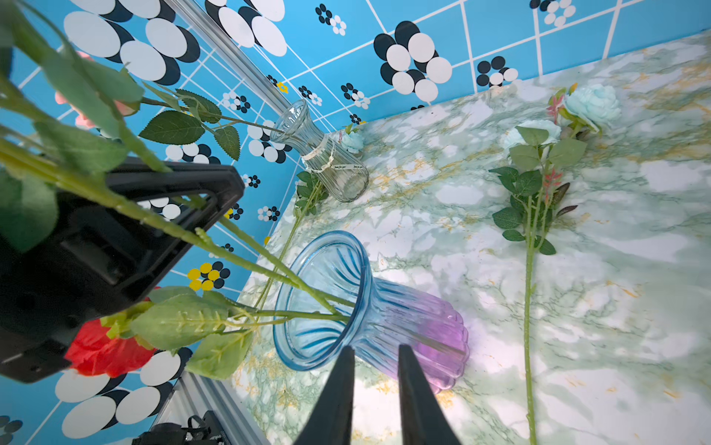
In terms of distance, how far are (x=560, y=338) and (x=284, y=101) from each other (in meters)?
0.857

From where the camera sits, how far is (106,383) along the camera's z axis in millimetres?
569

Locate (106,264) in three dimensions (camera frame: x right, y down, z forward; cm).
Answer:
(-13.0, 2.2, 12.3)

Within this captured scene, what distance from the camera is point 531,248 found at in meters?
0.318

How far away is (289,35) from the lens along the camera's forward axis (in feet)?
1.962

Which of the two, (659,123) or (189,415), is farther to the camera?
(189,415)

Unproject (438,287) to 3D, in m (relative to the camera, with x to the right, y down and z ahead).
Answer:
(0.103, 0.098, 0.370)

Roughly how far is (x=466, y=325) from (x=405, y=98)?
50.7cm

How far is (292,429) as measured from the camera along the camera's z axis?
0.062 meters

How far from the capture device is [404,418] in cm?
7.9

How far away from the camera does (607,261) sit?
0.279 meters

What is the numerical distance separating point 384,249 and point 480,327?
0.649 ft

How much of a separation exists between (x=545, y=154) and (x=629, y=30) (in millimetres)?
229

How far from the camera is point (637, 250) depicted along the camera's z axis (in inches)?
10.62

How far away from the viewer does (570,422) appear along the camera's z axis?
0.235 metres

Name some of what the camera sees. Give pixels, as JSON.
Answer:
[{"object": "red rose", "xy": [104, 350]}]

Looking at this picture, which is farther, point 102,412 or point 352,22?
point 102,412

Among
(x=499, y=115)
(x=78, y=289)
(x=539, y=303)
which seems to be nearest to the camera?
(x=78, y=289)
